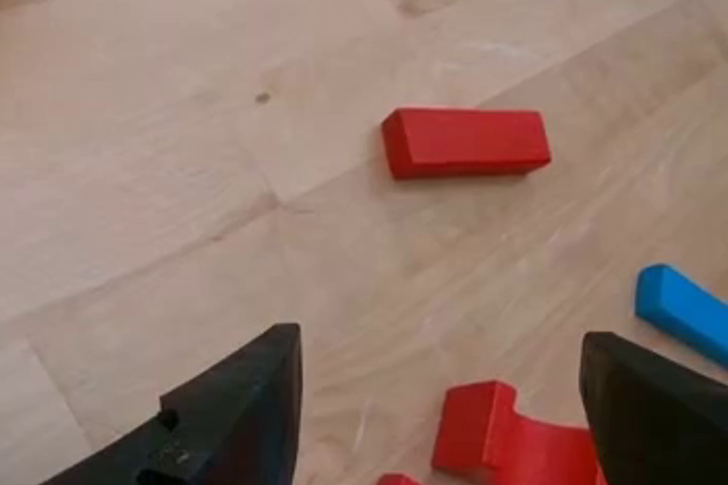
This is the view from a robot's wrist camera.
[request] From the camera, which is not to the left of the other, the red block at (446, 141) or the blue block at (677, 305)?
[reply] the blue block
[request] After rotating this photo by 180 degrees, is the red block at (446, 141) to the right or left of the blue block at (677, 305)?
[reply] right
